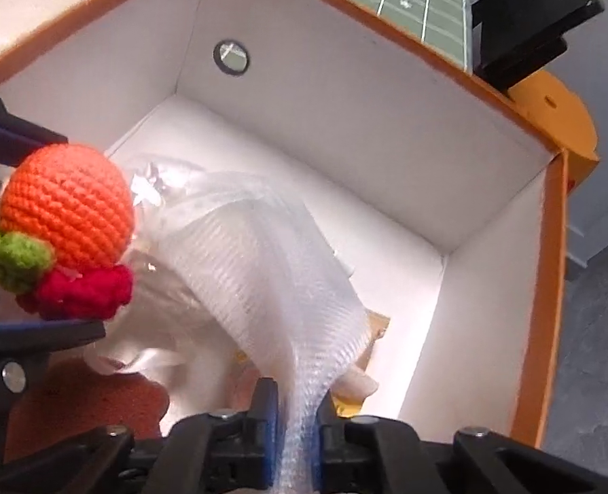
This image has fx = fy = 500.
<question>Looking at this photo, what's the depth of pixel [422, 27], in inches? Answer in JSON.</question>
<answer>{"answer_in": 18.7}</answer>
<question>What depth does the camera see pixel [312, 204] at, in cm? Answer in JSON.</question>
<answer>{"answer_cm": 30.2}</answer>
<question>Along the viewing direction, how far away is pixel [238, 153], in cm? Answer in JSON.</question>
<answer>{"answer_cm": 30.3}</answer>
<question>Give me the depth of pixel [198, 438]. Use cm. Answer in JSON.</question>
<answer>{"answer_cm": 8.7}</answer>
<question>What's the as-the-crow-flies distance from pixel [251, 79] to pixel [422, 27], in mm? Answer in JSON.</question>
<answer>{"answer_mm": 275}</answer>
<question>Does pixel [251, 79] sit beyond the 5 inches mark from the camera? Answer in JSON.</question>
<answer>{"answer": true}</answer>
